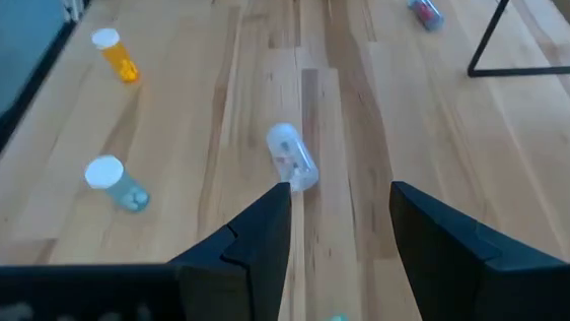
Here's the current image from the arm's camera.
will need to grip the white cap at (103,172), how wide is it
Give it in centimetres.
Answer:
roughly 2.8 cm
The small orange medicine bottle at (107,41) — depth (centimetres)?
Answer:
roughly 35.1 cm
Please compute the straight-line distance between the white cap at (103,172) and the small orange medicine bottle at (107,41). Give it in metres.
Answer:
roughly 0.170 m
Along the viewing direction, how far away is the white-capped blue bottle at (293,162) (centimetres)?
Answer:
roughly 31.3 cm
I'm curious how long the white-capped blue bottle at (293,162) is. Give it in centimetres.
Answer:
roughly 6.8 cm
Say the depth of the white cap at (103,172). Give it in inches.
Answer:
roughly 10.2 in
